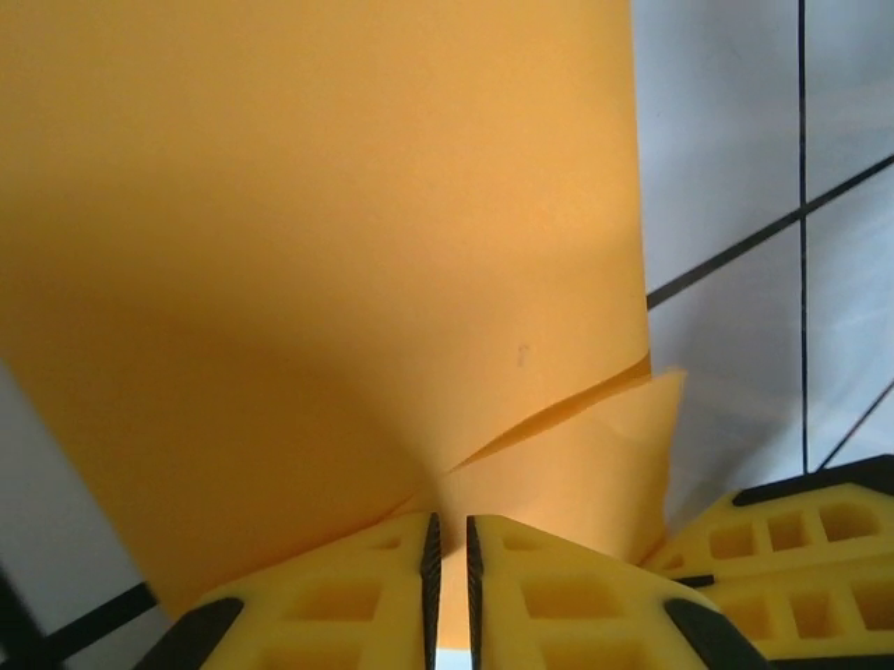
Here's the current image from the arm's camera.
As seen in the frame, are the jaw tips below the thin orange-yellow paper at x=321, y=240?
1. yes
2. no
1.
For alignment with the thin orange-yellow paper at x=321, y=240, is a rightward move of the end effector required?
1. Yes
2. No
2.
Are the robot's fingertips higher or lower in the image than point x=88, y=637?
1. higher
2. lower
1.
